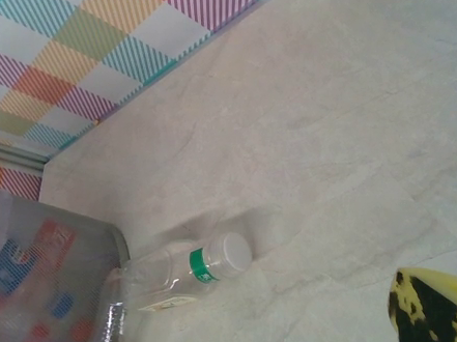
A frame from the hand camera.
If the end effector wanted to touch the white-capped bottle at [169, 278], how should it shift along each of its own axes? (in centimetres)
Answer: 1.3 centimetres to the left; 24.4 centimetres down; 24.4 centimetres forward
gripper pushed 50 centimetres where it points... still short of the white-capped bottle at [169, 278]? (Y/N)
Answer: N
